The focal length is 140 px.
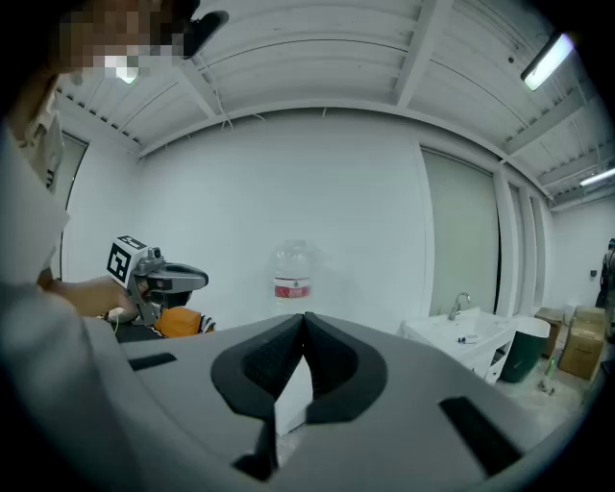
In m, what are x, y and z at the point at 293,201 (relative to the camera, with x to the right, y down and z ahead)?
(-0.128, -0.347, 1.179)

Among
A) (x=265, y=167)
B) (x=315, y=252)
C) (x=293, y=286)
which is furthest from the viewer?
(x=265, y=167)

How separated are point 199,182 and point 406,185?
209.7cm

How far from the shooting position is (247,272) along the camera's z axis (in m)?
1.132

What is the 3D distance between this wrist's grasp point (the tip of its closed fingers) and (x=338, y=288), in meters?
1.035

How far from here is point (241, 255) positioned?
1154mm

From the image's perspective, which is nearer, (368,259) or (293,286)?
(293,286)

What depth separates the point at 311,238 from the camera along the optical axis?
1.130m

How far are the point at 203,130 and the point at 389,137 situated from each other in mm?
2335

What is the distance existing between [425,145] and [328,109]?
4.064 feet

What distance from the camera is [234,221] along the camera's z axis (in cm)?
119.7

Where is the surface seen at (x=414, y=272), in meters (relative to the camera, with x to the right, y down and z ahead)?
(0.875, 0.244, 1.037)

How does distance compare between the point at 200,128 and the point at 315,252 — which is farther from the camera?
the point at 200,128

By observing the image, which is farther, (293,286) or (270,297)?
(270,297)

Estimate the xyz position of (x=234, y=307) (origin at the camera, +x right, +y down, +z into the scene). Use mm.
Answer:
(-632, 556, 1101)

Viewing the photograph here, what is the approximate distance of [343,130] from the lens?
4.061 ft

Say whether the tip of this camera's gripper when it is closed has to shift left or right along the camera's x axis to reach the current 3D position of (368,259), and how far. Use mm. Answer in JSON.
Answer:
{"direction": "right", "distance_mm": 471}

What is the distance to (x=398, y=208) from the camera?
3.643ft

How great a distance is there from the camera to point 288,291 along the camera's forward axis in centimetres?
71.9

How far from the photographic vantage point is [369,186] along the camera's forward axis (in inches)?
45.20

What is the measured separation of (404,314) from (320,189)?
1.257 m

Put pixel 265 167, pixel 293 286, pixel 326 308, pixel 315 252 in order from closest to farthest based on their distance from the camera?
pixel 293 286 → pixel 315 252 → pixel 326 308 → pixel 265 167

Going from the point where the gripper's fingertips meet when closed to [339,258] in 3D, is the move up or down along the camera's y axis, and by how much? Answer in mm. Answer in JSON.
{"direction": "down", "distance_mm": 63}

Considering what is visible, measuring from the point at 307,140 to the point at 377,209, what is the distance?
92.7cm

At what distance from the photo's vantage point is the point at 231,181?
125.4 cm

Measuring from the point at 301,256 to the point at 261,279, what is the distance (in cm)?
52.6

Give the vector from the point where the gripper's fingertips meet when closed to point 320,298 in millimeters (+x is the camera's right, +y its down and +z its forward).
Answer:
(95, 372, 963)
